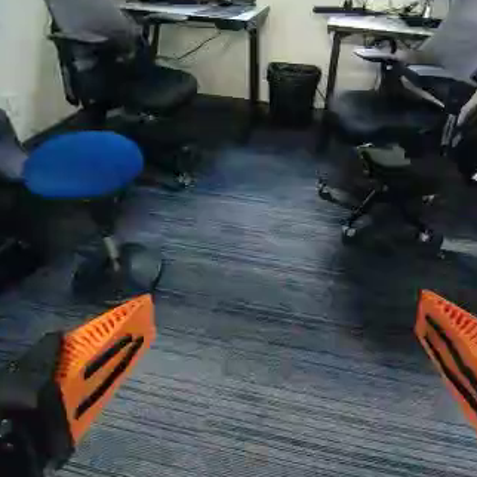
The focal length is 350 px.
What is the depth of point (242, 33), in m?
2.51
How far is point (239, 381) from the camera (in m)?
1.10
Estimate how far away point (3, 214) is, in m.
1.66
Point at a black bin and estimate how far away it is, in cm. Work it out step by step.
Pixel: (292, 83)
Endpoints: (270, 93), (313, 96)
Size in the image = √((313 - 270)² + (96 - 93)²) = 43 px
Actual size ≈ 30.0 cm
Depth = focal length · actual size / size in the image = 350 · 30.0 / 43 = 244.2 cm
